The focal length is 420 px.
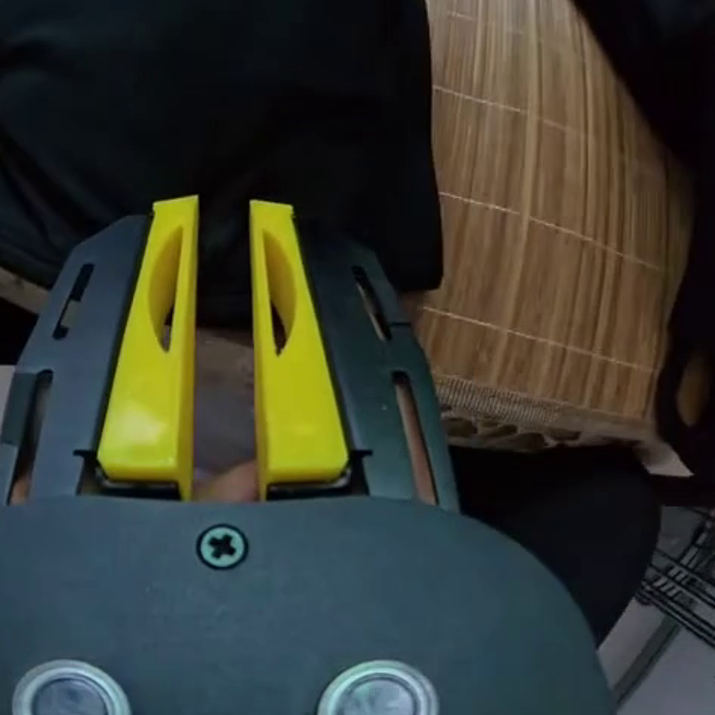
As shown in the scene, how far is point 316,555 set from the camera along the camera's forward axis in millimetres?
57

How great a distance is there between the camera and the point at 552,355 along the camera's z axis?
31.2cm

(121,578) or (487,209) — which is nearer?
(121,578)

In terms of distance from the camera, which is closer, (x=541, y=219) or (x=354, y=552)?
(x=354, y=552)

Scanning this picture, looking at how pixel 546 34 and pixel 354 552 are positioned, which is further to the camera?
pixel 546 34

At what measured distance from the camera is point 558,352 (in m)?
0.313

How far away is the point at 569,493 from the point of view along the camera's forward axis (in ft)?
1.211

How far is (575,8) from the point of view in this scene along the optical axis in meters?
0.301

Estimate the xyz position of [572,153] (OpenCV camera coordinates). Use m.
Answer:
(0.185, -0.147, 0.306)

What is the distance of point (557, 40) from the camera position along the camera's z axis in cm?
29.9

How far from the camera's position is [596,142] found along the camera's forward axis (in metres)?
0.312

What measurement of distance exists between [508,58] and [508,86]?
0.030 m

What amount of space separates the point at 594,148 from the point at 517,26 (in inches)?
4.93

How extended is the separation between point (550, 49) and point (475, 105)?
109mm

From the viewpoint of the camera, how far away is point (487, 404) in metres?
0.305

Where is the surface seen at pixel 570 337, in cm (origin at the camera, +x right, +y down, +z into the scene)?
(16.3, -0.6, 31.5)

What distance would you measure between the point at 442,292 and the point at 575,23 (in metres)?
0.297

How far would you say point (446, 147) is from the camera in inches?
11.43

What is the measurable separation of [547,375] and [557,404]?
0.024 m

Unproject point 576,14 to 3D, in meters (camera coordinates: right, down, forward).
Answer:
(0.242, -0.295, 0.302)

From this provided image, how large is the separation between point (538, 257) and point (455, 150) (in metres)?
0.100
